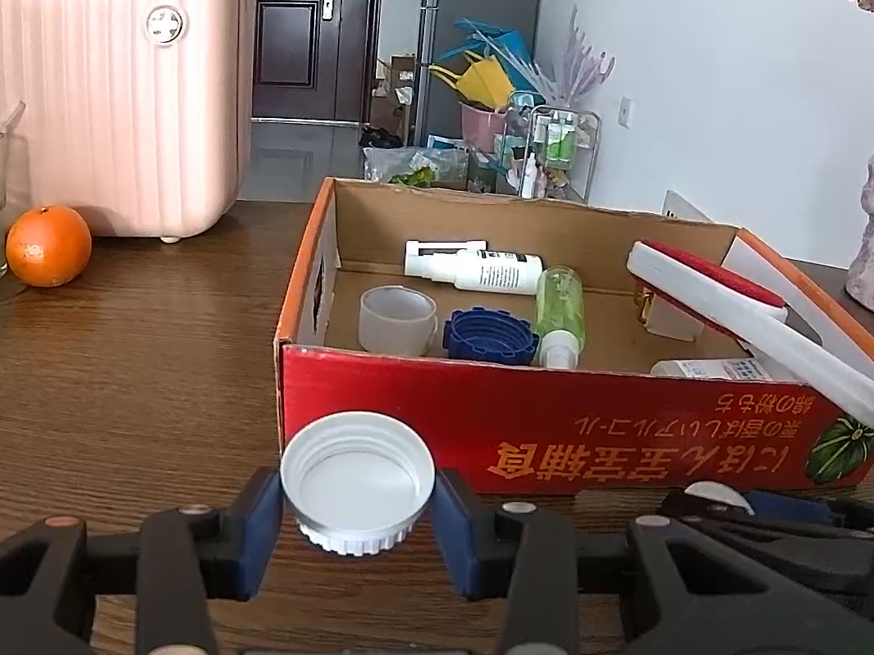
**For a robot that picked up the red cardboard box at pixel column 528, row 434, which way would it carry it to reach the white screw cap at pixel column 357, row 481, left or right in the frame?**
left

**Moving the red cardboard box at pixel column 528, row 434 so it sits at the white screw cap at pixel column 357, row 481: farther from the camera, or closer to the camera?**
closer

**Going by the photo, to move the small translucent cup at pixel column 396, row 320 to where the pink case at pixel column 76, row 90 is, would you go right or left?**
left

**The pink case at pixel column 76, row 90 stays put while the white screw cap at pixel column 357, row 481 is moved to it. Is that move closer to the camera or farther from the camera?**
farther

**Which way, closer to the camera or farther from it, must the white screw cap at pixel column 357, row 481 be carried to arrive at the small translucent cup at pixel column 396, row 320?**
farther

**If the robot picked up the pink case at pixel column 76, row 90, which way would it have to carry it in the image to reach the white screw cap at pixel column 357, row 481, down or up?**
down

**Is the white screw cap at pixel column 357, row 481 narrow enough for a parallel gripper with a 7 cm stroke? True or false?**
True.

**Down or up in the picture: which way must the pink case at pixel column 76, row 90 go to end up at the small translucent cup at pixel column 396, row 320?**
down

